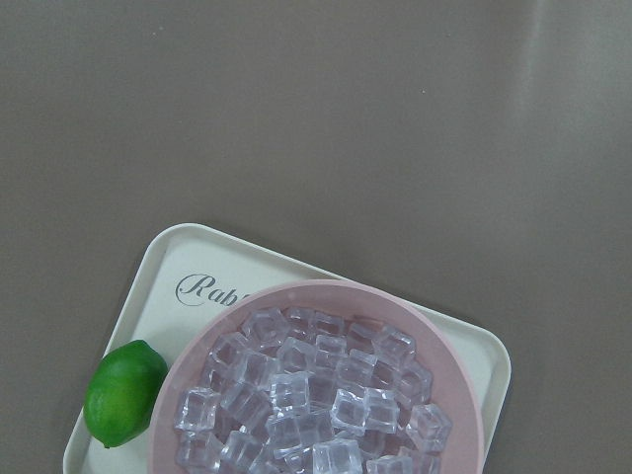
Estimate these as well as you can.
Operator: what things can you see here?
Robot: a tray, a bowl, clear cubes, a green lime-like fruit
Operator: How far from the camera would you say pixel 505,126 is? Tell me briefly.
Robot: 40.0 centimetres, roughly.
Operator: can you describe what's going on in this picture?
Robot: a pink bowl full of clear cubes that look like ice sits on a white tray, with a green lime-like fruit to its left. the tray has some dark cursive lettering partly covered by the bowl. everything rests on a plain grayish-brown surface.
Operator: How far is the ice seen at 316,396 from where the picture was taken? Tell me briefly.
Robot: It's roughly 30.7 centimetres from the lens.
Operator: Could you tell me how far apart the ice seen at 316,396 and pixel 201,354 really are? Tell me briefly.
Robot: My estimate is 8.2 centimetres.
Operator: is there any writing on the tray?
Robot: yes, there's some dark cursive lettering on it.
